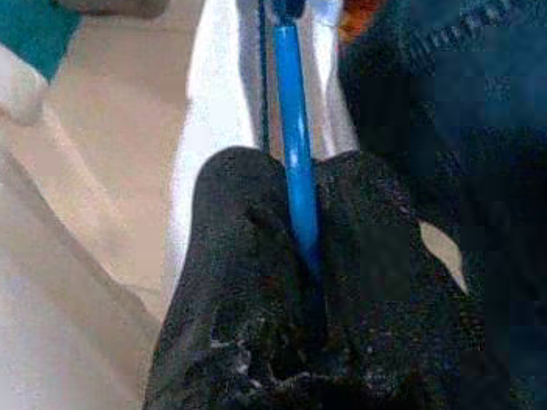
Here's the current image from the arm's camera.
| 3D dist the spot at pixel (x=356, y=261) to the spot at pixel (x=292, y=41) | 3 centimetres |
| distance between the spot at pixel (x=292, y=144) and the spot at pixel (x=376, y=258) | 2 centimetres |
| estimated depth of the spot at pixel (x=248, y=268) | 7 centimetres |
| the spot at pixel (x=376, y=258) range from camera | 7 centimetres |
| camera-to-spot at pixel (x=356, y=261) distance | 7 centimetres |
| the spot at pixel (x=352, y=311) depth | 6 centimetres |
| the spot at pixel (x=223, y=300) range from camera | 6 centimetres |
